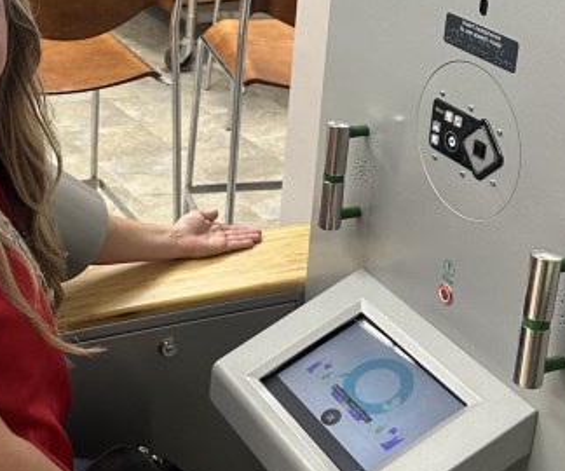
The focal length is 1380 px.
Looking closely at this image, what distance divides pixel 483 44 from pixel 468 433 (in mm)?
351

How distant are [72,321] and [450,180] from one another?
48 centimetres

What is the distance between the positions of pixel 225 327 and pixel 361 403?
0.33 metres

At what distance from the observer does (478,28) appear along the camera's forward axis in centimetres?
122

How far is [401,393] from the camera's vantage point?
1.35 metres

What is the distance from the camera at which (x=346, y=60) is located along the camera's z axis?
1.43 meters

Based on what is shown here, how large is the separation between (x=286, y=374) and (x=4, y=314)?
0.32m

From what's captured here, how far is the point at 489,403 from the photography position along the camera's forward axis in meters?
1.27

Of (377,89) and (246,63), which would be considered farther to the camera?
(246,63)

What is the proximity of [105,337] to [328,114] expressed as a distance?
0.37 meters

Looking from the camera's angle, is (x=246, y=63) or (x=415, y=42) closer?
(x=415, y=42)

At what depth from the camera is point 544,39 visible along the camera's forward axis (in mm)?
1143

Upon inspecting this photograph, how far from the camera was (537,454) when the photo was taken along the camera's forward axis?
4.14 ft

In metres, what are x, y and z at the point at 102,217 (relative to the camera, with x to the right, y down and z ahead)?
(-0.21, -0.02, 1.64)

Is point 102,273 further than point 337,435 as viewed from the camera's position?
Yes

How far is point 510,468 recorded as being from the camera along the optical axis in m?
1.30

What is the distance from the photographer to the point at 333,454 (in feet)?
4.41

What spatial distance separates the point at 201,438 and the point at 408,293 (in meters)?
0.44

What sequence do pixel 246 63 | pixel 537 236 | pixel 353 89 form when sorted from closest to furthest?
1. pixel 537 236
2. pixel 353 89
3. pixel 246 63

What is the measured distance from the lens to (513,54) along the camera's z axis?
119 centimetres

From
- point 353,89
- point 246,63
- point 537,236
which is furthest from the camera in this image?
point 246,63

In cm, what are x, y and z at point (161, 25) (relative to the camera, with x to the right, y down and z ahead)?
(-49, -85, 559)

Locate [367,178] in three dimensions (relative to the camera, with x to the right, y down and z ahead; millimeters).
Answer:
(88, -59, 1444)
